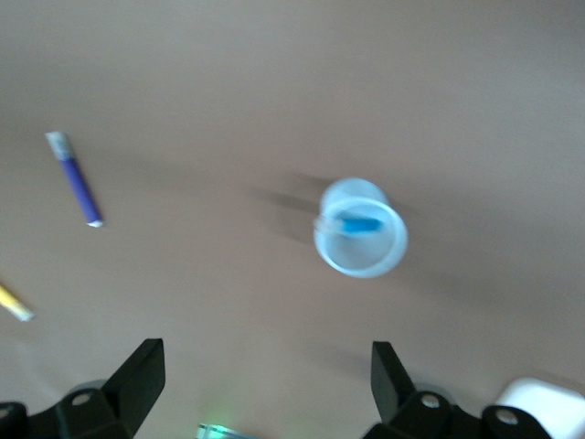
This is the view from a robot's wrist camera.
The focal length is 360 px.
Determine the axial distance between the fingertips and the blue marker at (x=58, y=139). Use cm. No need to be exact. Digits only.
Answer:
31
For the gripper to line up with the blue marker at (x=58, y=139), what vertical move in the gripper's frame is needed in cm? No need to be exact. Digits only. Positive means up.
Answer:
13
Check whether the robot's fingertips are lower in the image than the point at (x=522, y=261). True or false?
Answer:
True
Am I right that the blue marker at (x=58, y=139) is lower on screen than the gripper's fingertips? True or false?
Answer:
False
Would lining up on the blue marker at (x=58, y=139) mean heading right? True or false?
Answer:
False
